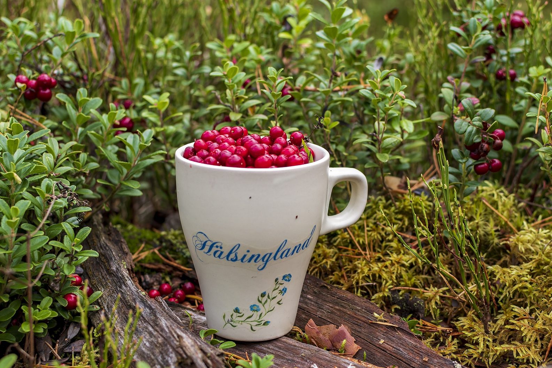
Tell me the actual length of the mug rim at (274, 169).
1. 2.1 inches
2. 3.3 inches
2. 3.3 inches
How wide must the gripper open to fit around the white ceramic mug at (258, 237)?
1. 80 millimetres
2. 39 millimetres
1. 80 millimetres
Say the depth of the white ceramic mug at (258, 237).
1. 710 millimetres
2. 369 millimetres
2. 369 millimetres
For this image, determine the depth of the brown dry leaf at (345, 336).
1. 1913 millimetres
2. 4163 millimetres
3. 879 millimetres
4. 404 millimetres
4. 404 millimetres
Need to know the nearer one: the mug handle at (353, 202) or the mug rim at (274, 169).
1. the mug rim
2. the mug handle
1. the mug rim
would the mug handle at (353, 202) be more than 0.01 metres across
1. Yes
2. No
1. Yes
